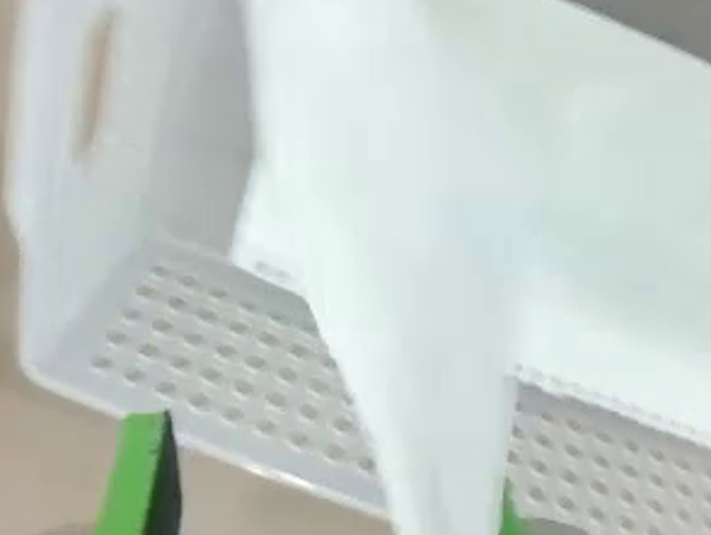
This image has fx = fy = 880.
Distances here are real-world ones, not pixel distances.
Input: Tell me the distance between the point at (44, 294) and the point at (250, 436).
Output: 81 millimetres
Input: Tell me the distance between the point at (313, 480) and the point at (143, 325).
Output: 80 millimetres
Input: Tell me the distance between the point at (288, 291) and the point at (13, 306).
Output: 136 millimetres
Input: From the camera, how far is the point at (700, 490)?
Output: 316 millimetres
